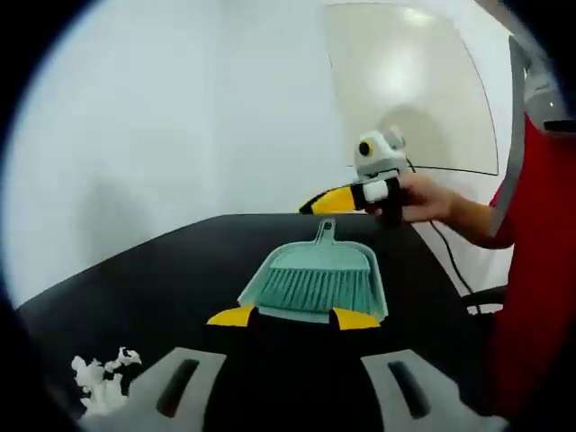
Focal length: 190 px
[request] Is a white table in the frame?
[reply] no
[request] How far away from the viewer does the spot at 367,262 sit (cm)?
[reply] 21.6 cm
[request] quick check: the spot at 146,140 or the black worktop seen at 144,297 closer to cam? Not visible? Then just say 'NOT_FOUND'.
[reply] the black worktop seen at 144,297
